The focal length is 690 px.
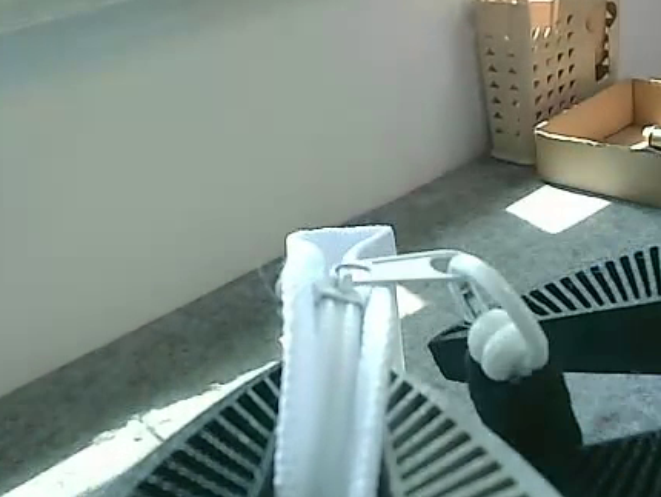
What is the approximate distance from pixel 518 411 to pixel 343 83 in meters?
0.502

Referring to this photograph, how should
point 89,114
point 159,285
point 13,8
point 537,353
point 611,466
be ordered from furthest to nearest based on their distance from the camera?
point 159,285 > point 89,114 > point 13,8 > point 537,353 > point 611,466

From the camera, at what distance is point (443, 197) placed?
644 millimetres

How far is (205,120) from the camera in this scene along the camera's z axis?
0.544 meters

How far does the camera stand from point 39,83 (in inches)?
18.60

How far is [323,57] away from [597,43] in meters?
0.303

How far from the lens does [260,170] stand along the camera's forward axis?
1.912 ft

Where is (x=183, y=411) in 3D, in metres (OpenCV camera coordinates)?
(-0.094, 0.104, 0.447)

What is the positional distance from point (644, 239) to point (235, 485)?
1.601ft

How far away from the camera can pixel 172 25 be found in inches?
20.11

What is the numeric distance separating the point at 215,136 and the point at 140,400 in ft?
0.693

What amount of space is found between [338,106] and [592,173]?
22.7 cm

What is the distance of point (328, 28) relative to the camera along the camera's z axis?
58.3cm

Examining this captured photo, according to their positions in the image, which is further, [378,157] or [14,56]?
[378,157]

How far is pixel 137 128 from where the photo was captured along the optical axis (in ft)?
1.697

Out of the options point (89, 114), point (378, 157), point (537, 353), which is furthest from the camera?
point (378, 157)

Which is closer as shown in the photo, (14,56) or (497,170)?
(14,56)

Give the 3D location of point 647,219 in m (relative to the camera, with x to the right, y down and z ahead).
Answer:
(0.248, -0.023, 0.541)

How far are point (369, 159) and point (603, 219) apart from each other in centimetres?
21.1

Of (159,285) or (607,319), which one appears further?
(159,285)

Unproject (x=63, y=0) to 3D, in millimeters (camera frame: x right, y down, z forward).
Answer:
(-173, -161, 460)

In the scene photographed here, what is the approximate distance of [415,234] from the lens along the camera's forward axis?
59.2cm

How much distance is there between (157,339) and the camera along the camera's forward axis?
528mm
